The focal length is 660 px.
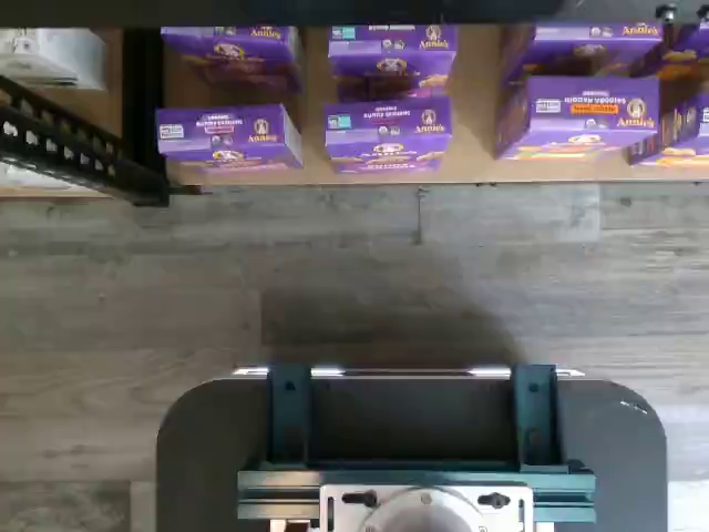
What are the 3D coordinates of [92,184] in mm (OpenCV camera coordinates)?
(-306, -105, 758)

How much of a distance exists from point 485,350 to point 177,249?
1.592 ft

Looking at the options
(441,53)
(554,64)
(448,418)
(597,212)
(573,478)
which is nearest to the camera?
(573,478)

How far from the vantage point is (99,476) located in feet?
3.342

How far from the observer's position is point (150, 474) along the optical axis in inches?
39.95

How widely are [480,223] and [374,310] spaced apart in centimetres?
20.3

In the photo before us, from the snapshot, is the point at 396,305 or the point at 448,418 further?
the point at 396,305

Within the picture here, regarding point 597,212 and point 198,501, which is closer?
point 198,501

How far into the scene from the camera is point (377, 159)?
2.662ft

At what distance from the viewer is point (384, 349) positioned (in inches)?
39.28

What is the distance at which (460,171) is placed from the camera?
3.032 feet

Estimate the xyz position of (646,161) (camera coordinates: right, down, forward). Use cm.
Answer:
(36.6, -15.1, 87.2)

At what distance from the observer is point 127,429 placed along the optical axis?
1.015m

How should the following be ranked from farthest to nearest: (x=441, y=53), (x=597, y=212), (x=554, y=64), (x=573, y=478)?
1. (x=597, y=212)
2. (x=554, y=64)
3. (x=441, y=53)
4. (x=573, y=478)

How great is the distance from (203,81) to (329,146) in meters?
0.295

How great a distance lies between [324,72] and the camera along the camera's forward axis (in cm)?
92.3

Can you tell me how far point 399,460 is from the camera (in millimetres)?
638

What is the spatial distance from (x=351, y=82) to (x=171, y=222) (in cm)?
36.6

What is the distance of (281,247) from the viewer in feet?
3.283

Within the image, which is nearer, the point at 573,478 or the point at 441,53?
the point at 573,478

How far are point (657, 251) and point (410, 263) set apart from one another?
1.179ft

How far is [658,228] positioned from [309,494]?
2.171 feet

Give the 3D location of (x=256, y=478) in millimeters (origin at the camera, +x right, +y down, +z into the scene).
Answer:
(-98, 182, 610)
